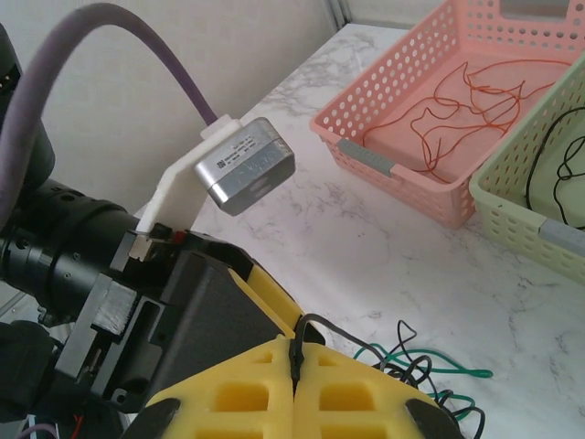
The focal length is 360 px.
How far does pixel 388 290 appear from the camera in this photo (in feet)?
1.209

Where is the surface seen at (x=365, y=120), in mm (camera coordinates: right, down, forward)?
(99, -140, 493)

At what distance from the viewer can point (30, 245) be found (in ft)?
0.515

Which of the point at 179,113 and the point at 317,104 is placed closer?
the point at 317,104

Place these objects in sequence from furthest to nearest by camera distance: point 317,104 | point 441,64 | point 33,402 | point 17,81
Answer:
point 317,104, point 441,64, point 33,402, point 17,81

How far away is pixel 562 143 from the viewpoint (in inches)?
14.60

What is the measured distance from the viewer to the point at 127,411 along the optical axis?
132mm

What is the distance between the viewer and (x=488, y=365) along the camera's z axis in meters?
0.294

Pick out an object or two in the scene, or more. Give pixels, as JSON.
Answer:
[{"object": "black cable", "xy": [331, 326]}]

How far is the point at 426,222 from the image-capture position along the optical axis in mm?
394

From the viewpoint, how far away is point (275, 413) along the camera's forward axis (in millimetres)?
60

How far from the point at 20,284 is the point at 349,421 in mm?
167

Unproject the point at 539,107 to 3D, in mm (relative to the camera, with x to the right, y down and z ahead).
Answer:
(219, -102, 317)

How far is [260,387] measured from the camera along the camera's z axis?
7.1 cm

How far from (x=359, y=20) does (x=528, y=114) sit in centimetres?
55.9

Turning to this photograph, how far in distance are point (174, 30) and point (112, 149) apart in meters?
0.231

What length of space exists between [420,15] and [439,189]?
0.479 meters

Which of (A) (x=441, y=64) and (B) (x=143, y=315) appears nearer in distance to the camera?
(B) (x=143, y=315)
